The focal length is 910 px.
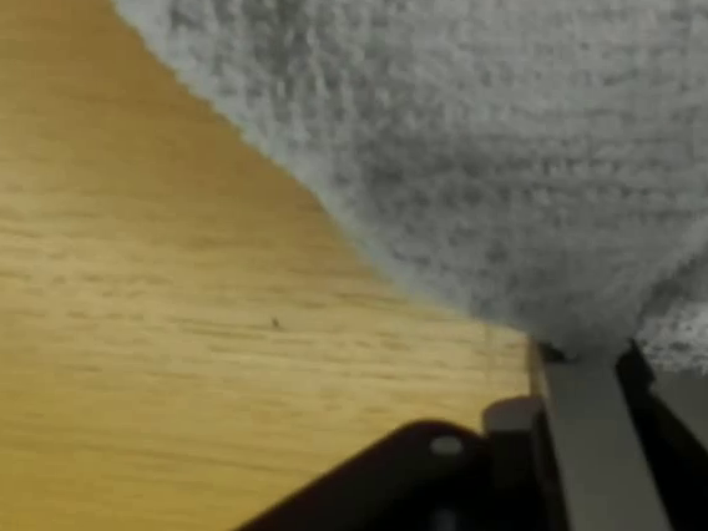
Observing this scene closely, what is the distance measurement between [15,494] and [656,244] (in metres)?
0.153

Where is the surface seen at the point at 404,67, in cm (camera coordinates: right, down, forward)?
(0.8, -2.9, 13.4)

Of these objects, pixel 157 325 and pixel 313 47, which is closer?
pixel 313 47

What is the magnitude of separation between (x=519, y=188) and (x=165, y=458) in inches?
4.15

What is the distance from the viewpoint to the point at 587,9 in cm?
13.0

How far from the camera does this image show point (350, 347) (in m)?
0.179

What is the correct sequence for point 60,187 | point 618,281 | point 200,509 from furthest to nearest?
point 200,509, point 60,187, point 618,281

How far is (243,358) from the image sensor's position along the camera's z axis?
184 millimetres

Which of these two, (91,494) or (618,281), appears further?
(91,494)

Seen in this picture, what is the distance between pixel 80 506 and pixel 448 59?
0.139 metres

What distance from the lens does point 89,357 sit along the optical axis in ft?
0.621

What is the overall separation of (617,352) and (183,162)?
0.267ft

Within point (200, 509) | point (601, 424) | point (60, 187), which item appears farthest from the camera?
point (200, 509)

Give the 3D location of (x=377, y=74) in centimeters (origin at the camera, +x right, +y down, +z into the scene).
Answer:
(0.3, -2.8, 13.4)

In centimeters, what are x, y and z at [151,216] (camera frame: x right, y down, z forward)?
(-3.6, -0.9, 16.9)

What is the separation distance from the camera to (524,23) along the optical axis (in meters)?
0.131

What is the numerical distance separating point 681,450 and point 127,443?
12.3 cm

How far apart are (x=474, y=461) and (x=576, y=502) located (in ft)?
0.066

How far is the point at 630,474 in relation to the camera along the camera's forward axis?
104mm

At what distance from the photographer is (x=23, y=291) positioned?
0.182 m

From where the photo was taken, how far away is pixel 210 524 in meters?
0.212

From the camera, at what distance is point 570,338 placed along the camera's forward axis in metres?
0.147

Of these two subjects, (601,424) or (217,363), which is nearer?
(601,424)
